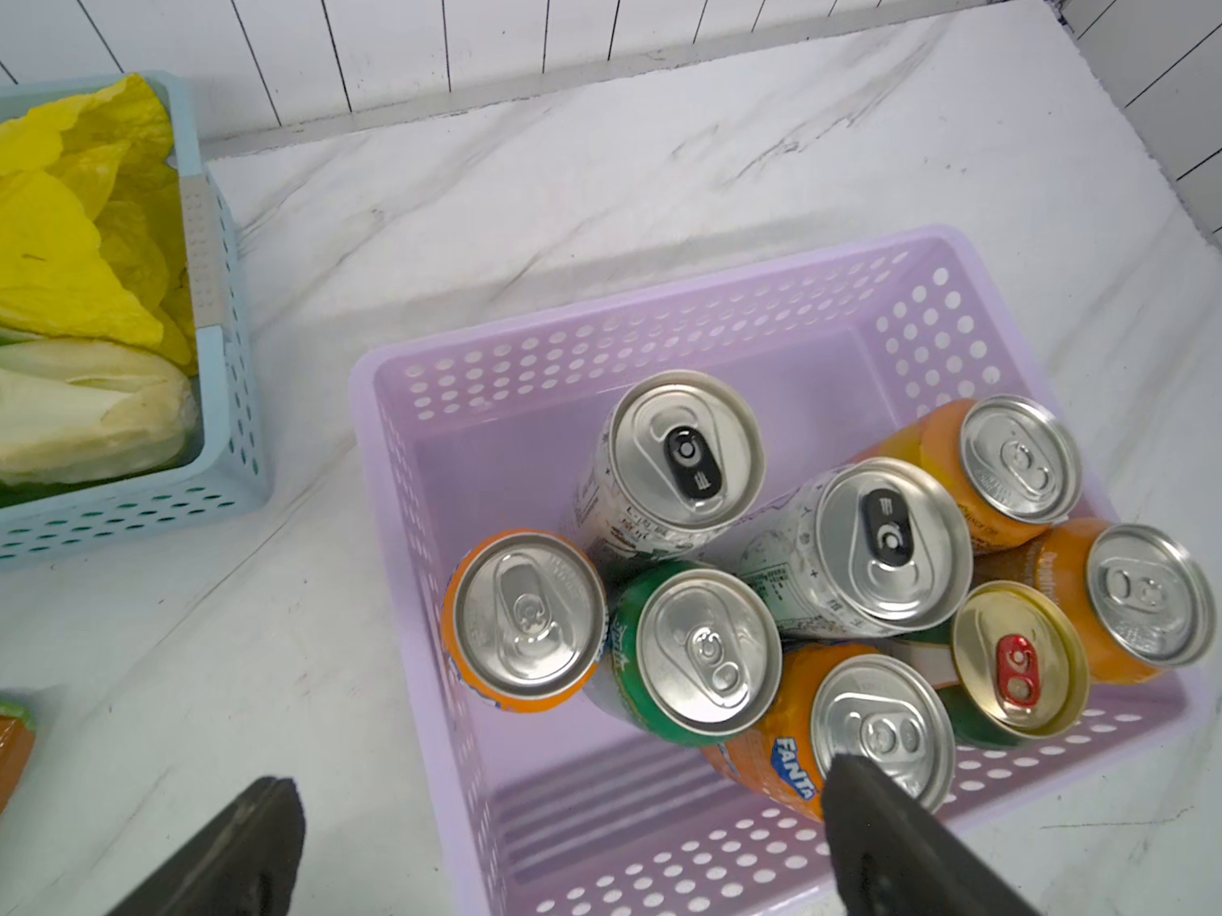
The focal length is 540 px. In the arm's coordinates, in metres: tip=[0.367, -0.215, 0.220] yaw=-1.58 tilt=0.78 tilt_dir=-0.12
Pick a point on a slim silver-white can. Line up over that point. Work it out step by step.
Slim silver-white can: pixel (678, 466)
Going straight down, the gripper lands at: (489, 711)
Gap right in the image ≈ 0.056 m
Gap up in the image ≈ 0.080 m
Image right, in the arm's axes = (cos(yaw), sin(yaw)) = (cos(-1.58), sin(-1.58)) = (-0.009, -1.000)
Image up, in the arm's axes = (-sin(yaw), cos(yaw)) = (1.000, -0.009)
Move = gap right × image right + gap up × image up = 0.056 × (-0.009, -1.000) + 0.080 × (1.000, -0.009) = (0.079, -0.057) m
New position = tip + move = (0.367, -0.215) + (0.079, -0.057) = (0.446, -0.272) m
Length of the move = √(0.079² + (-0.057)²) = 0.097 m
Lined up to begin with (within 0.02 m)? 0.097 ≥ 0.02, so no
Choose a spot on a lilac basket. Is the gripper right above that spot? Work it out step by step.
Lilac basket: pixel (614, 856)
Going straight down, the gripper lands at: (489, 711)
Gap right in the image ≈ 0.063 m
Gap up in the image ≈ -0.063 m
Image right, in the arm's axes = (cos(yaw), sin(yaw)) = (cos(-1.58), sin(-1.58)) = (-0.009, -1.000)
Image up, in the arm's axes = (-sin(yaw), cos(yaw)) = (1.000, -0.009)
Move = gap right × image right + gap up × image up = 0.063 × (-0.009, -1.000) + (-0.063) × (1.000, -0.009) = (-0.064, -0.062) m
New position = tip + move = (0.367, -0.215) + (-0.064, -0.062) = (0.303, -0.277) m
Length of the move = √((-0.064)² + (-0.062)²) = 0.089 m
Lined up (within 0.02 m)? 0.089 ≥ 0.02, so no
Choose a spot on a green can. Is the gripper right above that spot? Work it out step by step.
Green can: pixel (684, 678)
Going straight down, the gripper lands at: (489, 711)
Gap right in the image ≈ 0.063 m
Gap up in the image ≈ 0.017 m
Image right, in the arm's axes = (cos(yaw), sin(yaw)) = (cos(-1.58), sin(-1.58)) = (-0.009, -1.000)
Image up, in the arm's axes = (-sin(yaw), cos(yaw)) = (1.000, -0.009)
Move = gap right × image right + gap up × image up = 0.063 × (-0.009, -1.000) + 0.017 × (1.000, -0.009) = (0.016, -0.063) m
New position = tip + move = (0.367, -0.215) + (0.016, -0.063) = (0.383, -0.278) m
Length of the move = √(0.016² + (-0.063)²) = 0.065 m
Lined up (within 0.02 m)? 0.065 ≥ 0.02, so no
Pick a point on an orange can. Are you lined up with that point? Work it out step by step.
Orange can: pixel (997, 449)
Going straight down, the gripper lands at: (489, 711)
Gap right in the image ≈ 0.204 m
Gap up in the image ≈ 0.101 m
Image right, in the arm's axes = (cos(yaw), sin(yaw)) = (cos(-1.58), sin(-1.58)) = (-0.009, -1.000)
Image up, in the arm's axes = (-sin(yaw), cos(yaw)) = (1.000, -0.009)
Move = gap right × image right + gap up × image up = 0.204 × (-0.009, -1.000) + 0.101 × (1.000, -0.009) = (0.099, -0.205) m
New position = tip + move = (0.367, -0.215) + (0.099, -0.205) = (0.466, -0.420) m
Length of the move = √(0.099² + (-0.205)²) = 0.228 m
Lined up (within 0.02 m)? 0.228 ≥ 0.02, so no
